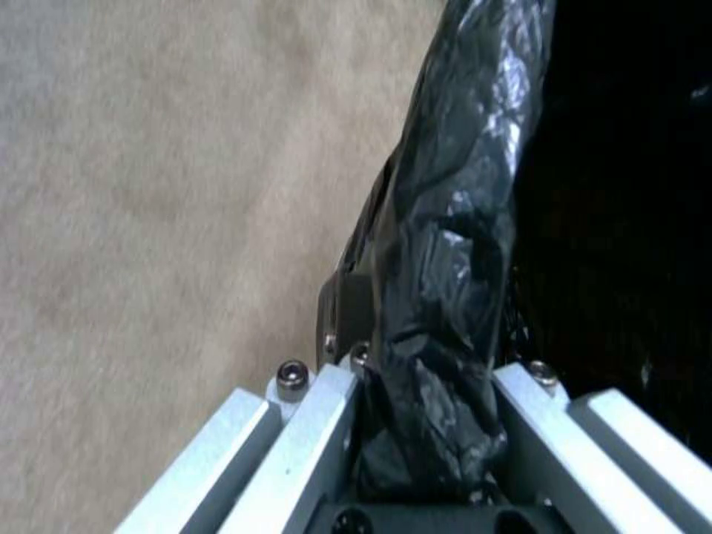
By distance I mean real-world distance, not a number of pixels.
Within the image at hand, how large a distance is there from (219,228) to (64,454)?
22.0 cm

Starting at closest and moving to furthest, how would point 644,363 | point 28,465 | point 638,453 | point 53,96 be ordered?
1. point 638,453
2. point 644,363
3. point 28,465
4. point 53,96

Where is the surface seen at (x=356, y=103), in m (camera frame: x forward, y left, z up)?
(0.502, 0.001, 0.165)

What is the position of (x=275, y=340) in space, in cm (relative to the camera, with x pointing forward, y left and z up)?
(41.9, 9.4, -6.6)

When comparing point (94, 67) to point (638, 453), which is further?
point (94, 67)

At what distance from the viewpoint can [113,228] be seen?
15.32 inches

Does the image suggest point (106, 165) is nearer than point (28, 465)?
No

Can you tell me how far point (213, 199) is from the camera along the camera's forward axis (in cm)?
42.5

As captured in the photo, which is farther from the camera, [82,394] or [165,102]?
[165,102]

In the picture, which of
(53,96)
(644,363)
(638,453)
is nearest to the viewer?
(638,453)

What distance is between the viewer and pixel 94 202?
0.39 meters

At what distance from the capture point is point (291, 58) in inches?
19.09

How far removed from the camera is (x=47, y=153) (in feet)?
1.26

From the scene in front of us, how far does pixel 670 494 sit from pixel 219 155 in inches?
17.78

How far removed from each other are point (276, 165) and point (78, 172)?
21.1cm

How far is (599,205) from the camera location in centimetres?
20.5

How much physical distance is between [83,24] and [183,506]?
1.685 feet

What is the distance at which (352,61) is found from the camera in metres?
0.51

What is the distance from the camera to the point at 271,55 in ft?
1.56

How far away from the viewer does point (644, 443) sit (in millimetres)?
67

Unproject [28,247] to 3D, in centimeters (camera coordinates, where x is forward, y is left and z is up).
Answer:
(36.4, 33.2, 1.2)

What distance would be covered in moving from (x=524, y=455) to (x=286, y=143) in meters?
0.43

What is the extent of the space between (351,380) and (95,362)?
0.39 m
